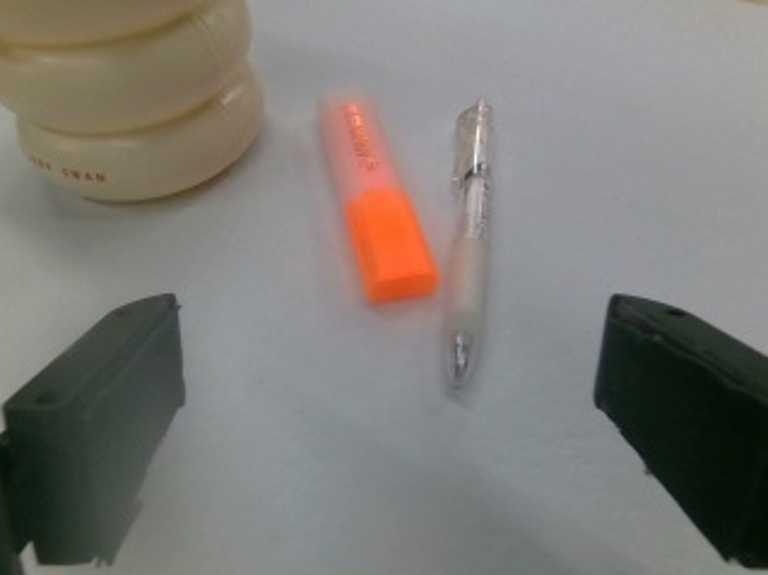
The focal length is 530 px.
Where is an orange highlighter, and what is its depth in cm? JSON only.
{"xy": [388, 244], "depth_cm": 17.2}
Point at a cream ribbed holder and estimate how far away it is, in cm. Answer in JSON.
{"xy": [119, 75], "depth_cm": 16.9}
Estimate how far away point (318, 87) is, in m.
0.266
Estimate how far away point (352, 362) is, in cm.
15.9
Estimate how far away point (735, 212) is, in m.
0.192
